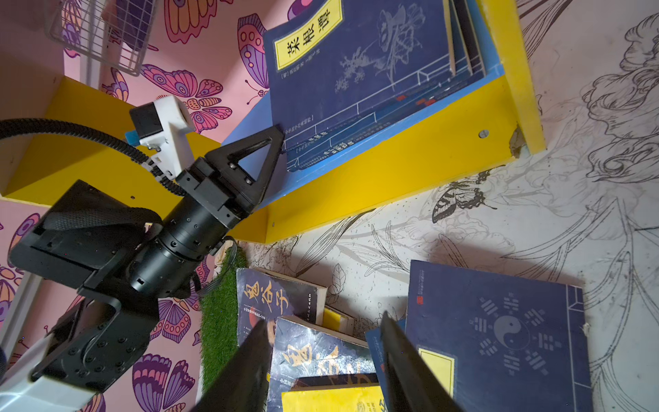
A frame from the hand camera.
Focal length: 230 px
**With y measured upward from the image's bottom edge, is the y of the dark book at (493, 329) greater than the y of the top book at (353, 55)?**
no

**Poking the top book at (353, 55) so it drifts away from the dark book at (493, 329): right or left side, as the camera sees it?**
right

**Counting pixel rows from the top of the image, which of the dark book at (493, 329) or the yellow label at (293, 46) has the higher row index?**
the dark book

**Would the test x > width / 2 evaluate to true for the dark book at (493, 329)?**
yes

